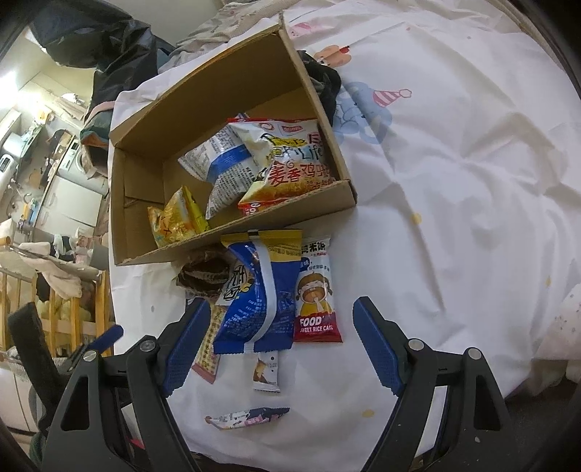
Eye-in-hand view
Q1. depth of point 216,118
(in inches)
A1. approximately 10.8 inches

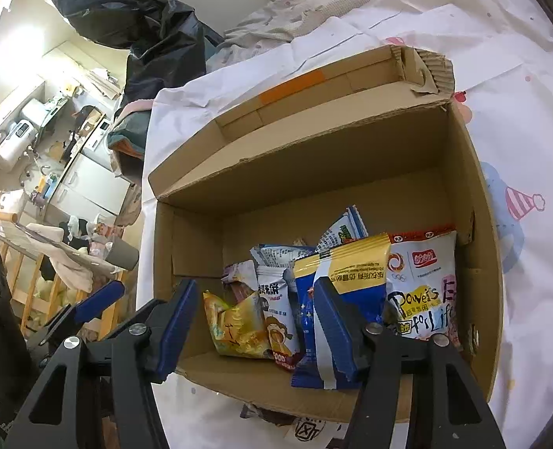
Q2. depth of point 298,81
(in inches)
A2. approximately 11.1 inches

